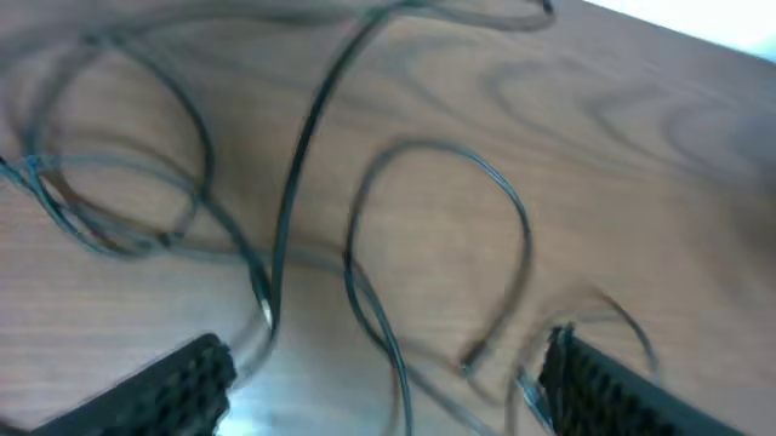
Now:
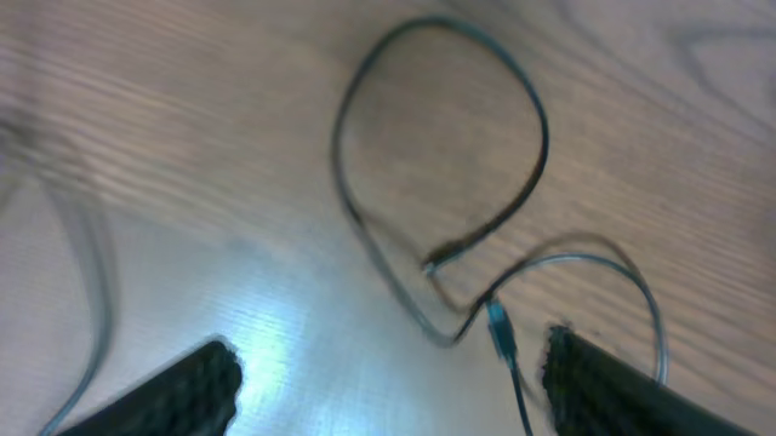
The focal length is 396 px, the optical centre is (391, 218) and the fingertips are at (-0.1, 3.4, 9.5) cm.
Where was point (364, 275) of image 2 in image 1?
[410, 403]
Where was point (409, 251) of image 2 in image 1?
[443, 362]
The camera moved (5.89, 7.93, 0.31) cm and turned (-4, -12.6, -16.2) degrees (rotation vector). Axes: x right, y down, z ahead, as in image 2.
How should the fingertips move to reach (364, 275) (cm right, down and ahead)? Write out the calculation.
Match in image 1: (410, 403)
Lens distortion: small
Corrected for the turn = (410, 403) rotated by (4, 12.6, 16.2) degrees = (448, 384)
Disparity in y = 384 − 275 = 109 px
Pixels from centre = 384 − 218 = 166 px
Depth = (focal length × move down − pixels from centre × move ahead) / disparity = (396 × 7.93 − 166 × 0.31) / 109 = (3140.28 − 51.46) / 109 = 3088.82 / 109 = 28.3 cm
Right of the camera = (x − centre x) × depth / focal length = (364 − 391) × 28.3 / 396 = -1.9 cm
Down from the camera = (y − centre y) × depth / focal length = (275 − 218) × 28.3 / 396 = 4.1 cm
Offset = (right, down, depth) − fingertips = (-1.9, 4.1, 28.3) − (-0.1, 3.4, 9.5) = (-1.8, 0.7, 18.8) cm
If I closed now, would that point be between the fingertips? no
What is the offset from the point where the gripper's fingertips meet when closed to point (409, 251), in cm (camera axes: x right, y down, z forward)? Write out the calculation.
Match in image 1: (443, 362)
Lens distortion: small
Corrected for the turn = (443, 362) rotated by (4, 12.6, 16.2) degrees = (492, 358)
Disparity in y = 358 − 251 = 107 px
Pixels from centre = 358 − 218 = 140 px
Depth = (focal length × move down − pixels from centre × move ahead) / disparity = (396 × 7.93 − 140 × 0.31) / 107 = (3140.28 − 43.4) / 107 = 3096.88 / 107 = 28.9 cm
Right of the camera = (x − centre x) × depth / focal length = (409 − 391) × 28.9 / 396 = 1.3 cm
Down from the camera = (y − centre y) × depth / focal length = (251 − 218) × 28.9 / 396 = 2.4 cm
Offset = (right, down, depth) − fingertips = (1.3, 2.4, 28.9) − (-0.1, 3.4, 9.5) = (1.4, -1.0, 19.4) cm
If I closed now, would that point be between the fingertips? no
